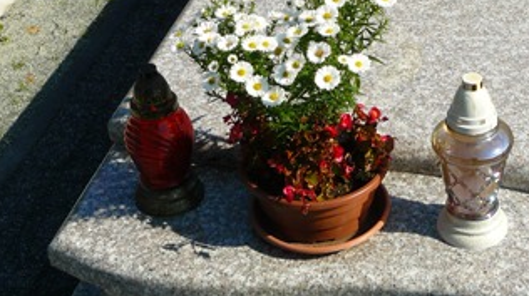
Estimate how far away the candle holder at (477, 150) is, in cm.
157.7
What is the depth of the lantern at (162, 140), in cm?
176.0
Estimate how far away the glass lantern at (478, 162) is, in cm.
157.7
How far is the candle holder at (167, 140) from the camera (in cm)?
176.0
